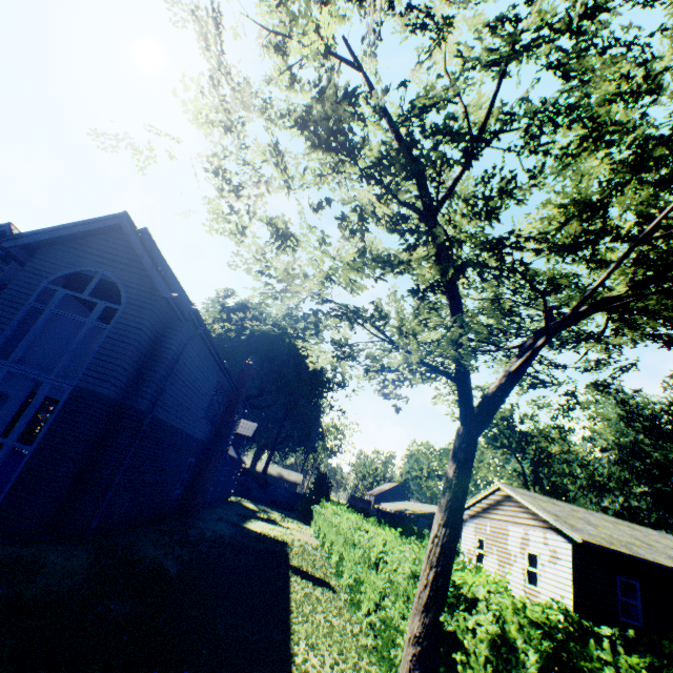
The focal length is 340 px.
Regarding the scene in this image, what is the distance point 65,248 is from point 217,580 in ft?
36.3

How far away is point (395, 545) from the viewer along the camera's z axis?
9.43 metres

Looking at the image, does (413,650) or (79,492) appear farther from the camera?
(79,492)

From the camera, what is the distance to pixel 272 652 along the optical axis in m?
6.70

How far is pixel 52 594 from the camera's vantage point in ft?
20.7

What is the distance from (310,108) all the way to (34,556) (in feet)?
32.4

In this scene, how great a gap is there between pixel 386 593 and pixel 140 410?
850 cm

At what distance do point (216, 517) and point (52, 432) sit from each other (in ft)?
42.7

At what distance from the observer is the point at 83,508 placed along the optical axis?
889cm

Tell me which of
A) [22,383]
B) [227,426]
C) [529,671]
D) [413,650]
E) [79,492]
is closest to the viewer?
[529,671]

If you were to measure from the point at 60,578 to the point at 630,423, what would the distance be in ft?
267

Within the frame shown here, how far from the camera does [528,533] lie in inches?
698

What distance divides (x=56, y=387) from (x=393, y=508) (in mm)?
46997

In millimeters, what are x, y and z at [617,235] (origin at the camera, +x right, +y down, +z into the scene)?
(5714, -2061, 6836)

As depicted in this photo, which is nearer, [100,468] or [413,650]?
[413,650]

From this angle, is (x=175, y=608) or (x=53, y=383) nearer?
(x=175, y=608)

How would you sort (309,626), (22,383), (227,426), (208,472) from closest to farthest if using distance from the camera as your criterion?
1. (309,626)
2. (22,383)
3. (208,472)
4. (227,426)

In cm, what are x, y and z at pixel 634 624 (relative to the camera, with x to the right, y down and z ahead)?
(1248, 1204, 1409)

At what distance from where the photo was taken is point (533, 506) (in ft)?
56.1

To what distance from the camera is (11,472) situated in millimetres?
14336

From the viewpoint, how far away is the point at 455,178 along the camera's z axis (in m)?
6.37

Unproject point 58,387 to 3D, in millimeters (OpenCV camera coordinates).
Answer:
(-11068, 2030, 13391)

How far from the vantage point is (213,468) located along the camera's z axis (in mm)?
18953
